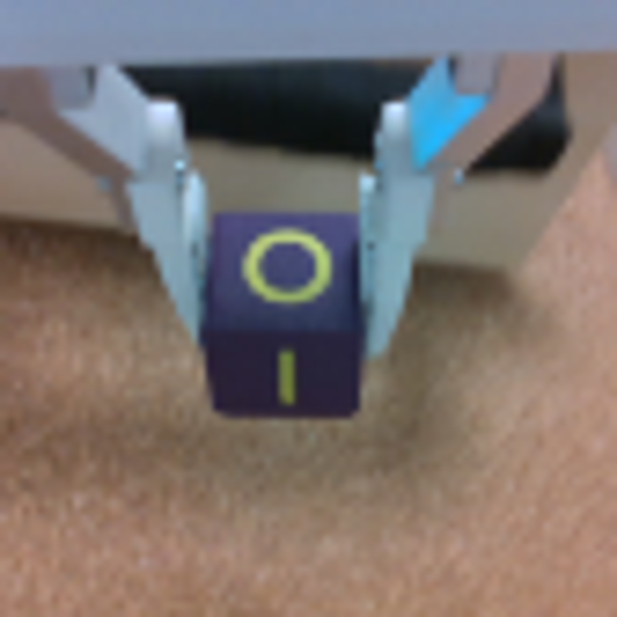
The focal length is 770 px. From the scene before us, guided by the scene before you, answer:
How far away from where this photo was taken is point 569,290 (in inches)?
16.79

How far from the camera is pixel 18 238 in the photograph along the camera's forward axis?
0.371 m

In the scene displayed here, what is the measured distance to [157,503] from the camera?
0.310m

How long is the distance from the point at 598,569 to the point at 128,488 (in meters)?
0.201

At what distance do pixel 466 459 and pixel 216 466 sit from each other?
0.372 ft

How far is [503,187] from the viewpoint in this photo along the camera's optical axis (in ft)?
1.150

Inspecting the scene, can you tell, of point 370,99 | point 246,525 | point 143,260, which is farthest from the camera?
point 143,260

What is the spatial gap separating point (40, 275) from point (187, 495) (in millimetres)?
128

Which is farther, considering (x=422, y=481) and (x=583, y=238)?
(x=583, y=238)

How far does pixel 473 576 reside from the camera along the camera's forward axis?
320mm

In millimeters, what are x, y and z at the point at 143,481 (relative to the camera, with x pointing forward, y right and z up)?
(314, -70, -70)

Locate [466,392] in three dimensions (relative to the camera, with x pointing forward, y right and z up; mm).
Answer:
(373, 73, -40)

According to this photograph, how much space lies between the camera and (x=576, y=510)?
348 millimetres

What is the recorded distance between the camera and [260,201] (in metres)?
0.350

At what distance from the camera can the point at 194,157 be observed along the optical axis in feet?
1.072

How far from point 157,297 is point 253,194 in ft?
0.224

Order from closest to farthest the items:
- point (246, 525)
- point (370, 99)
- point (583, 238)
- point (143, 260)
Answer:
point (370, 99)
point (246, 525)
point (143, 260)
point (583, 238)

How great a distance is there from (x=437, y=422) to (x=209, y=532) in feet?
0.384

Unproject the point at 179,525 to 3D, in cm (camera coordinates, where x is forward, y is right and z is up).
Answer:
(30.7, -5.4, -8.6)

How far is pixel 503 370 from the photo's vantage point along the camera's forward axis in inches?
15.17

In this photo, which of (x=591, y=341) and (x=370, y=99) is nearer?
(x=370, y=99)

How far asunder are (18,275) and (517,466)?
0.807 feet
